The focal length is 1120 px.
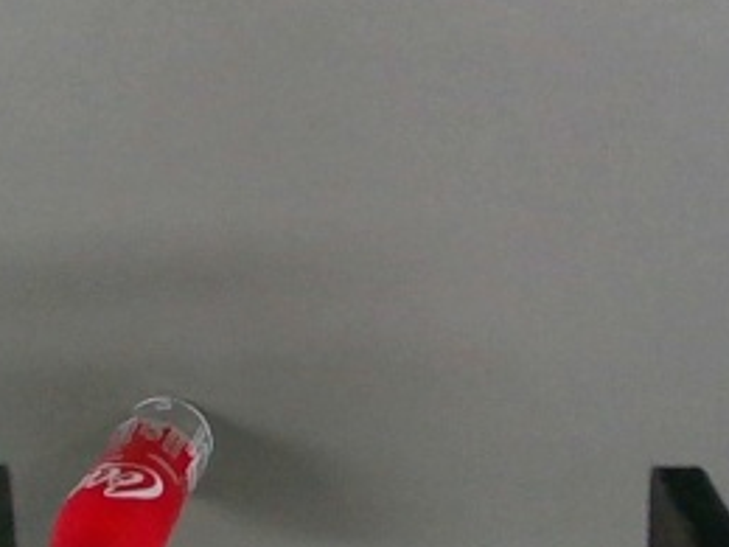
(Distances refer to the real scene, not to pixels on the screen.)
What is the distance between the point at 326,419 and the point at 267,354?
48 mm

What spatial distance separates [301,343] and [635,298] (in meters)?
0.182

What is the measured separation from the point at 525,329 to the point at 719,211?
0.120 m

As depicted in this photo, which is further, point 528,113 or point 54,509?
point 54,509

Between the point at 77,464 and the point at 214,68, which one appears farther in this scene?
the point at 77,464

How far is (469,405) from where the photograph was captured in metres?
0.622

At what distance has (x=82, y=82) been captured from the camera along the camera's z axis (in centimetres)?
58.0

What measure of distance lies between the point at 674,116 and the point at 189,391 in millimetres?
301

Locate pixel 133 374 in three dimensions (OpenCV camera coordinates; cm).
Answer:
(-12.7, 5.4, 62.9)

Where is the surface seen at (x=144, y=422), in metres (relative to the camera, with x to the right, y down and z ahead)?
(-0.116, 0.077, 0.609)

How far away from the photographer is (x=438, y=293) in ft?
1.984

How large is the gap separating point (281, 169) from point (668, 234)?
0.208 m

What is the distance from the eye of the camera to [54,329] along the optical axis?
0.623 m

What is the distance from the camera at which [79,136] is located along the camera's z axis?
0.588 m

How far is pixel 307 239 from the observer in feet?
1.969

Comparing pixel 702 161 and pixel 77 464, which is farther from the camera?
pixel 77 464

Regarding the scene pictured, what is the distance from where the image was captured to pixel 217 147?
0.587 meters

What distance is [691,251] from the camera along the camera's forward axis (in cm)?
59.2

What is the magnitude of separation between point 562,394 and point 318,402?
0.436 ft

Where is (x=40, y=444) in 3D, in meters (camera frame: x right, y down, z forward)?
(-0.180, 0.094, 0.648)

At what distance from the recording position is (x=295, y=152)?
0.587 metres
